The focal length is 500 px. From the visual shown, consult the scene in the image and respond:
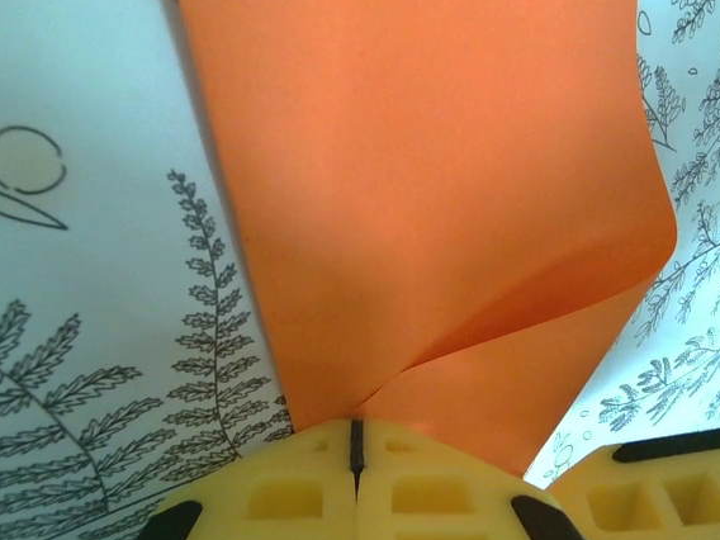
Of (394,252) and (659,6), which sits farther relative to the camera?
(659,6)

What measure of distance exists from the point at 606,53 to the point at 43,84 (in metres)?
0.102

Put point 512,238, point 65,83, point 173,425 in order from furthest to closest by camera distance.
point 512,238, point 173,425, point 65,83

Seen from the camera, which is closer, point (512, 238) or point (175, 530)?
point (175, 530)

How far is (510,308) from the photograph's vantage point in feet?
0.361

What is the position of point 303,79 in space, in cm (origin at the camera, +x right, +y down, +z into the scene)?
(-0.8, -2.6, 6.6)

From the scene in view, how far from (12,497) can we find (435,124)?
0.080 m

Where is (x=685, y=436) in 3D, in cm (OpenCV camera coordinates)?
(6.4, 3.3, 9.8)

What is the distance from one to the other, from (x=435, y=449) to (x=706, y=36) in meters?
0.123

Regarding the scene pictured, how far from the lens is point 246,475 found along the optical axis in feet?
0.229

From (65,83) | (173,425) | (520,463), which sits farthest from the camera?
(520,463)

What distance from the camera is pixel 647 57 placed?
111mm

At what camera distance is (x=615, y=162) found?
0.115 metres

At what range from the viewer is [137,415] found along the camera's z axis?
0.068m

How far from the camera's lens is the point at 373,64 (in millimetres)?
71

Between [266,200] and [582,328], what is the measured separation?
0.097m

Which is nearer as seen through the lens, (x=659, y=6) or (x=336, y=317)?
(x=336, y=317)

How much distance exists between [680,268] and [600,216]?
0.064 meters

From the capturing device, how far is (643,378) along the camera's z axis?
0.568 ft

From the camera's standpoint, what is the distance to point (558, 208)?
10.8 centimetres

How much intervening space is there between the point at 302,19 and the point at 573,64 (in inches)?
2.39

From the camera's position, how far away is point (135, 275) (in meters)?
0.062

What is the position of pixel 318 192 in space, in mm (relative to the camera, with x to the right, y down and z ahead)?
(-6, -11, 73)
